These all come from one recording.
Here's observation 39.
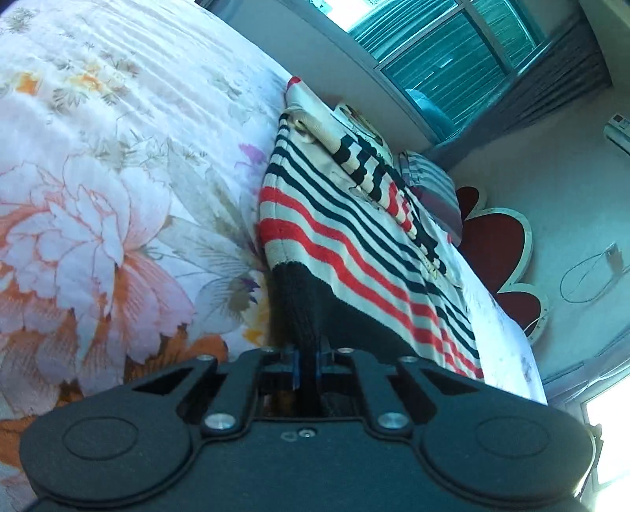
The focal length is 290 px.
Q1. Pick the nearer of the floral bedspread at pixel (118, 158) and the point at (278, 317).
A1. The floral bedspread at pixel (118, 158) is closer to the camera.

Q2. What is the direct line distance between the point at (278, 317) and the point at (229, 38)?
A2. Close to 43.8 centimeters.

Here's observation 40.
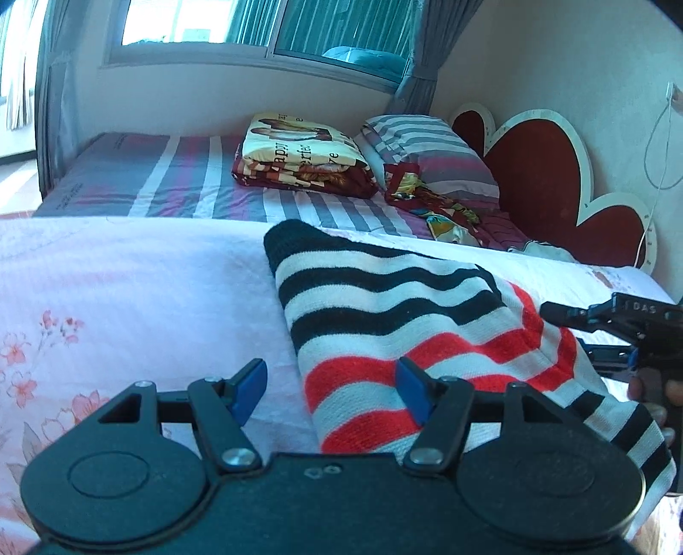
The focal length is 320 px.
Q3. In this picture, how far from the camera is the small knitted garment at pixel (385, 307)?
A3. Maybe 19.7 centimeters.

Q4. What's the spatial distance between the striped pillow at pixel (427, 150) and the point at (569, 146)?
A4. Roughly 67.7 centimeters.

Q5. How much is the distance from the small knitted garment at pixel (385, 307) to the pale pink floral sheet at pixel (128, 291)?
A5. Approximately 17.4 centimeters.

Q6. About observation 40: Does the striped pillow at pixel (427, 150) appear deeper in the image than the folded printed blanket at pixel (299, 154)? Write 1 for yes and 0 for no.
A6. 1

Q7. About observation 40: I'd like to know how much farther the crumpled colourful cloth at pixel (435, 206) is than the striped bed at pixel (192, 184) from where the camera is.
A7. by 22.5 centimeters

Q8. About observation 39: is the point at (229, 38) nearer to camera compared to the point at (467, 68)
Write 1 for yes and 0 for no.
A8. 1

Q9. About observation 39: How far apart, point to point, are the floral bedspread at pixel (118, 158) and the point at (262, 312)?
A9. About 10.9 centimeters apart.

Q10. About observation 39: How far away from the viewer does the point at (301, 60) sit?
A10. About 152.1 centimeters from the camera.

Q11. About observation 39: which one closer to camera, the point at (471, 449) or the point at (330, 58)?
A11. Should be the point at (471, 449).

